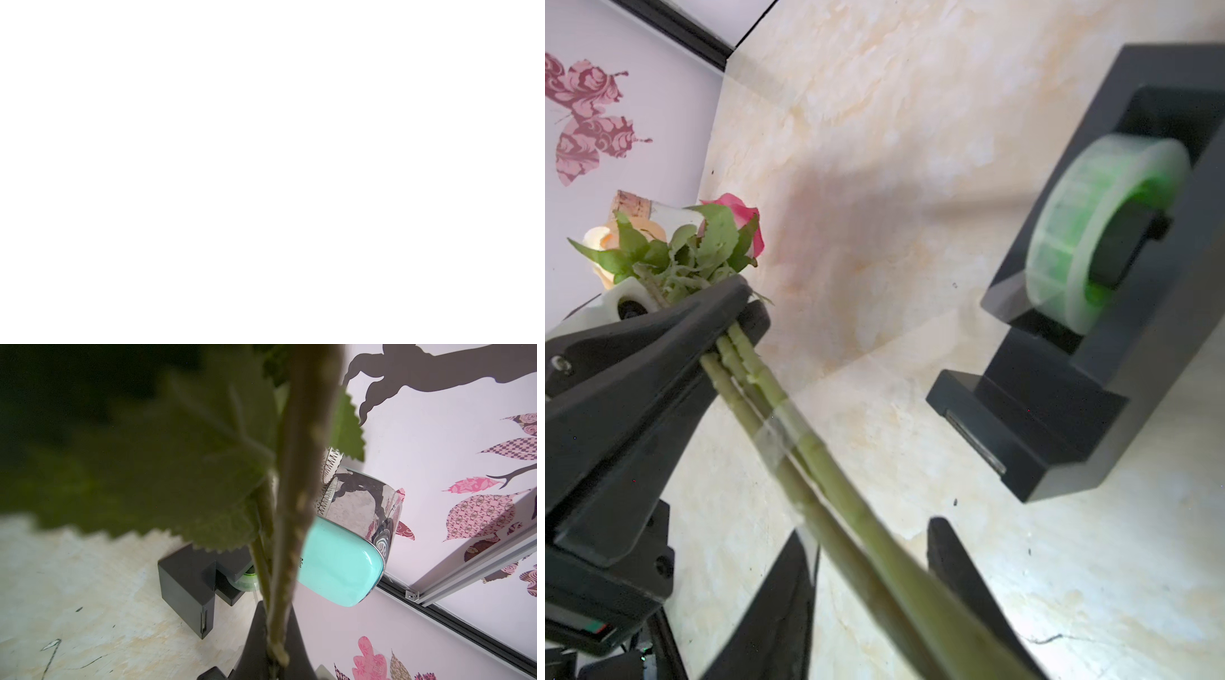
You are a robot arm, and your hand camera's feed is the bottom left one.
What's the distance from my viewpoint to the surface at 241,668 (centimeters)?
roughly 6.0 cm
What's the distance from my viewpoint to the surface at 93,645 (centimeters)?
roughly 13.8 cm
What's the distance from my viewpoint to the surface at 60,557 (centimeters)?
roughly 10.1 cm
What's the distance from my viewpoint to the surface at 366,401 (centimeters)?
roughly 40.6 cm
